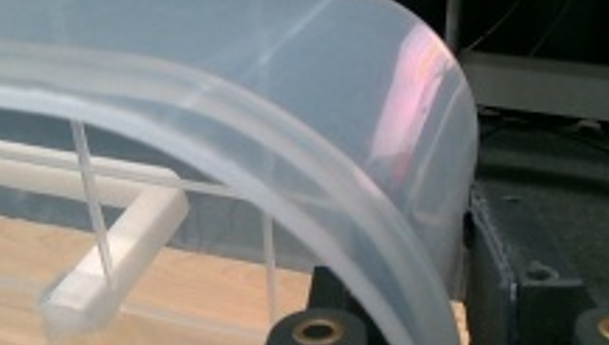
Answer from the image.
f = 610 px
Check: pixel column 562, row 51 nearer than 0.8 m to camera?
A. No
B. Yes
A.

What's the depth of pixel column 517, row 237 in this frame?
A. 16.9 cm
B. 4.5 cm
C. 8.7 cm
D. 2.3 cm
C.

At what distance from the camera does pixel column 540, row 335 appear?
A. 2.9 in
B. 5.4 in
A.

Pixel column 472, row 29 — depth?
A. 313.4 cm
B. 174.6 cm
B.

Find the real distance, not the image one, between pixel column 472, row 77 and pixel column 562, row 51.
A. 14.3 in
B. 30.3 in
A.

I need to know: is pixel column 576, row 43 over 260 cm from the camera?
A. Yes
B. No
B.

